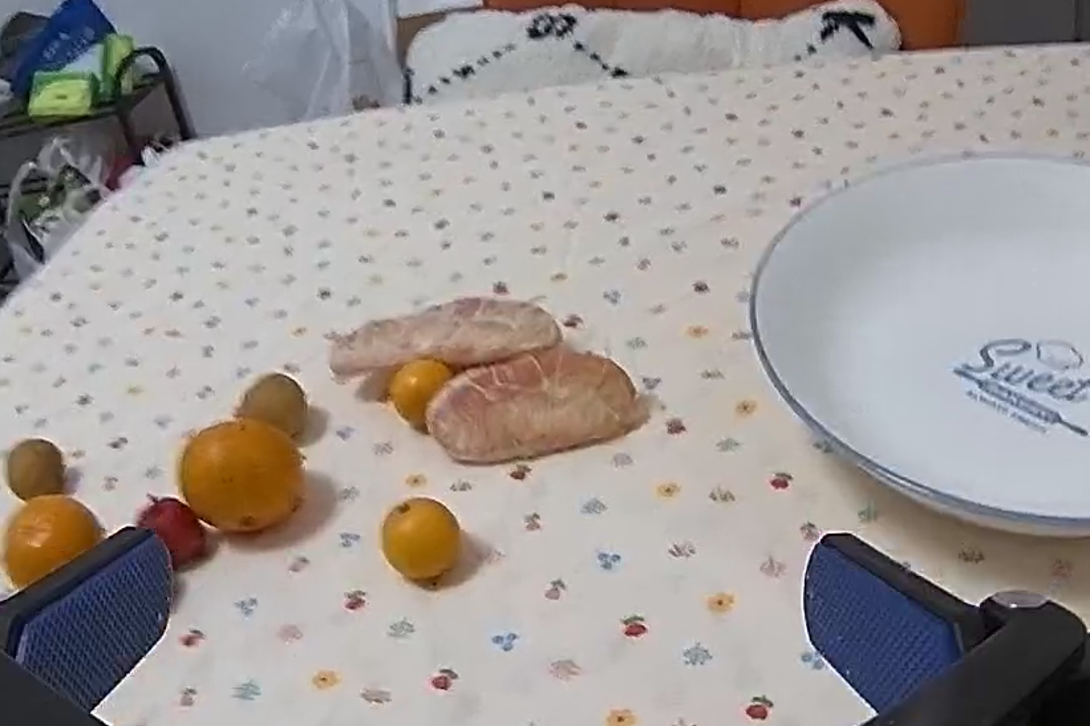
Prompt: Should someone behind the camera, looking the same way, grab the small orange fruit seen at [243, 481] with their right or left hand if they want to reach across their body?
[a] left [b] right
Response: [b] right

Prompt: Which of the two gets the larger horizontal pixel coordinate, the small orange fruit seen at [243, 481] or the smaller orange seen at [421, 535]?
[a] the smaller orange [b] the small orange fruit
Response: [a] the smaller orange

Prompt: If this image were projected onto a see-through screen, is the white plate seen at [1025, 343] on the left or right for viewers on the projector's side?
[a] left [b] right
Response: [b] right

